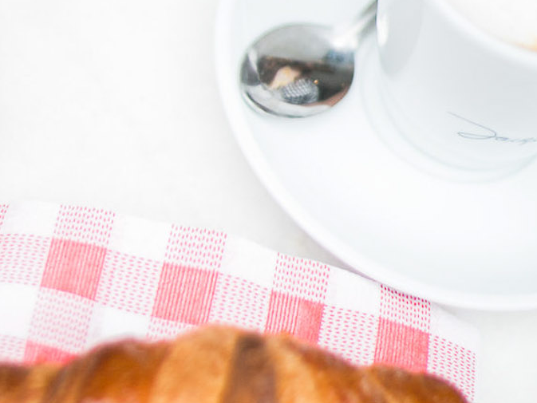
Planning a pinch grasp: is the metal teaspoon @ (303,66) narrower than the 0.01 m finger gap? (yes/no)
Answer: no
